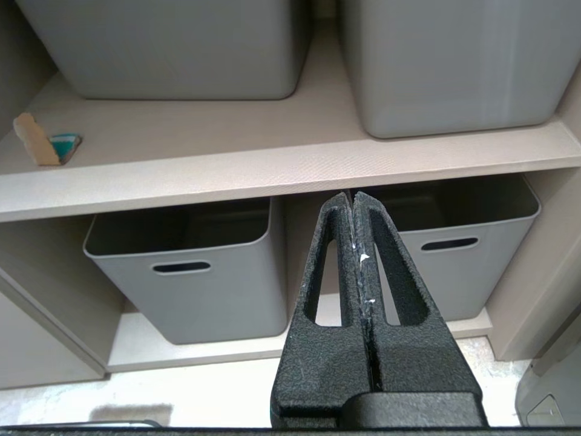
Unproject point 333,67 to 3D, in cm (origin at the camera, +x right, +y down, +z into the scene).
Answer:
(6.6, -22.8, 58.0)

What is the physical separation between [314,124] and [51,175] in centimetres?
31.9

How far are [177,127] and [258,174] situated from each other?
0.152 m

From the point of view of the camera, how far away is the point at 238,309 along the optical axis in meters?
0.649

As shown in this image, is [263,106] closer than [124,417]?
Yes

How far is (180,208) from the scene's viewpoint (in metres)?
0.829

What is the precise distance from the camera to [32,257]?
0.547m

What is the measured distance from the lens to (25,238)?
537 mm

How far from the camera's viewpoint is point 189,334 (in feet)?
2.321

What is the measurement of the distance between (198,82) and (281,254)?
0.297m

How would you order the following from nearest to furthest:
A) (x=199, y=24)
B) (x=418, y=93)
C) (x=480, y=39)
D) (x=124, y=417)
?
(x=480, y=39)
(x=418, y=93)
(x=199, y=24)
(x=124, y=417)

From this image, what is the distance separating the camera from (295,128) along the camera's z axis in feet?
1.595

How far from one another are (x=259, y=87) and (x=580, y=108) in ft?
1.268

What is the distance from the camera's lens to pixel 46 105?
0.579 metres

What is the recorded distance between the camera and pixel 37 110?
57.2cm

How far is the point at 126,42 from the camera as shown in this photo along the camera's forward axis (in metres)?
0.488

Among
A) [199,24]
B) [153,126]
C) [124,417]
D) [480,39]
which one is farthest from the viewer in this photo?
[124,417]

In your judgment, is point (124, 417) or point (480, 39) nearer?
point (480, 39)

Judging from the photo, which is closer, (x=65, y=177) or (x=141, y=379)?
(x=65, y=177)

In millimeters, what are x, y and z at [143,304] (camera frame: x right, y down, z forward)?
(-230, 136, 619)

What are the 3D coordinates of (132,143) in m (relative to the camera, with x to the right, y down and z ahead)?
(-0.197, -0.094, 0.497)

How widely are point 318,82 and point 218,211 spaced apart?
0.400m

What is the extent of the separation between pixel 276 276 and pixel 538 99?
1.365ft
